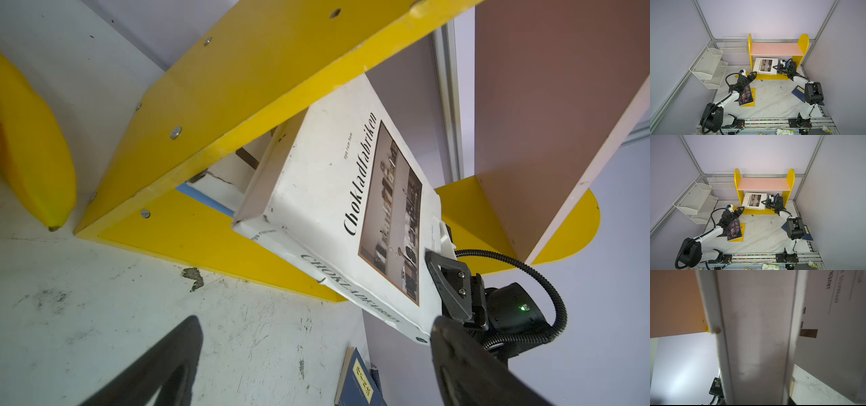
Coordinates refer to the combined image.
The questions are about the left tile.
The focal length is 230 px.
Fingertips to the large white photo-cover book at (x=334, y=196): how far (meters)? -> About 0.074 meters.
